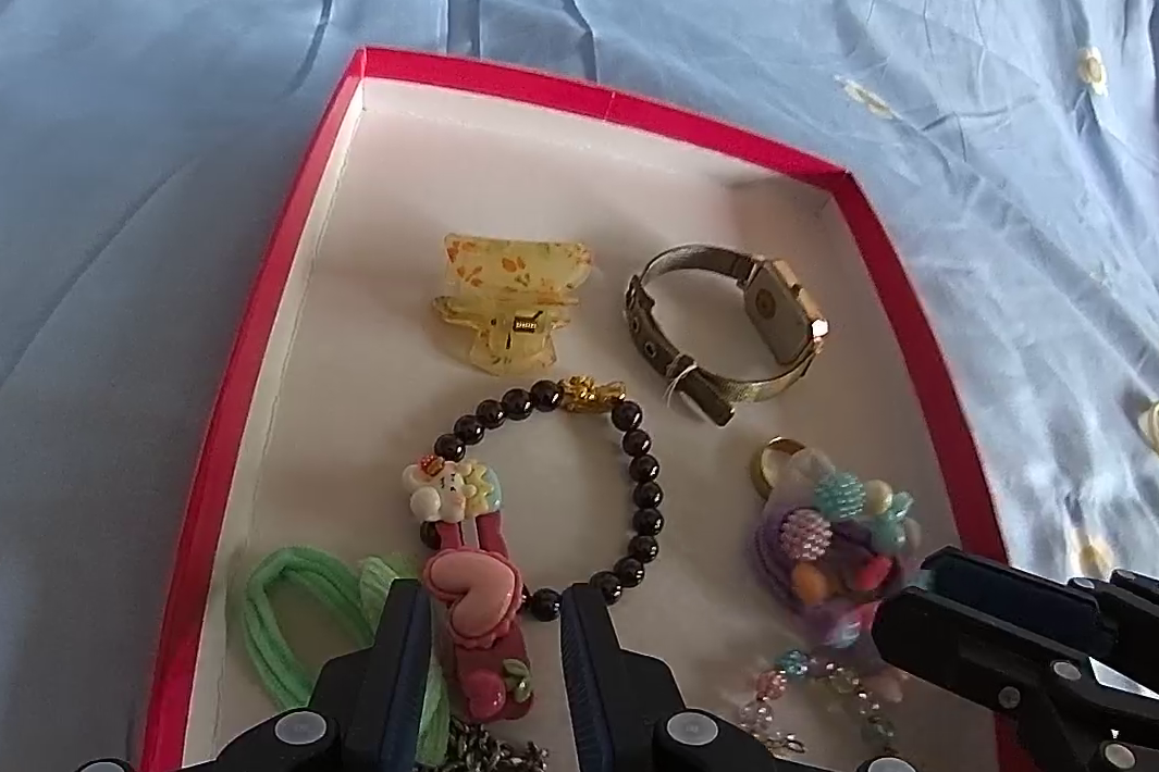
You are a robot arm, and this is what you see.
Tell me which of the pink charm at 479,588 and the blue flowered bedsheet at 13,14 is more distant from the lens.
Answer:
the blue flowered bedsheet
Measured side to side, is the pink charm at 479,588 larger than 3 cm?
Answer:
no
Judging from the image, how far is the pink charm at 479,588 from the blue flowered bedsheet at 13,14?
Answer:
40.1 cm
